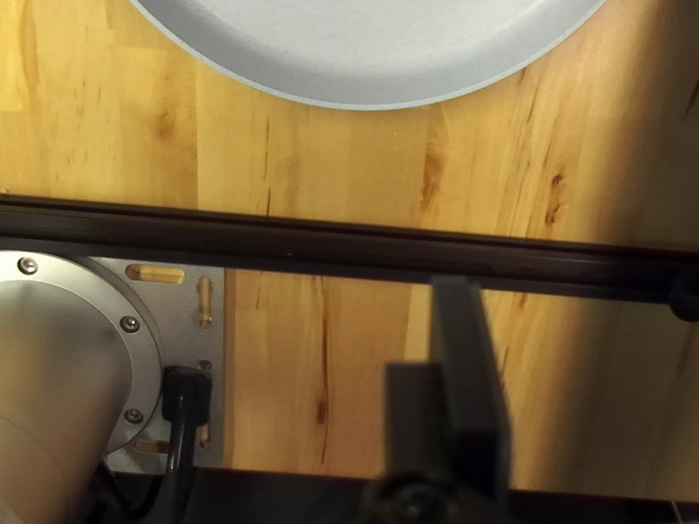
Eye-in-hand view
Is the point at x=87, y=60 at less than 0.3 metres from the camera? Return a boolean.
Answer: false
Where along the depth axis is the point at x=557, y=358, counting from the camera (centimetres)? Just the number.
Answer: 48.5
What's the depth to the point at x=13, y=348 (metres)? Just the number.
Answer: 0.405
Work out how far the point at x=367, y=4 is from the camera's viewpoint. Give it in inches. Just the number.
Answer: 16.5
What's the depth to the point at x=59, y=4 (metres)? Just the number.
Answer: 0.425
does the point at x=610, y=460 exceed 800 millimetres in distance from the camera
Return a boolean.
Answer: false
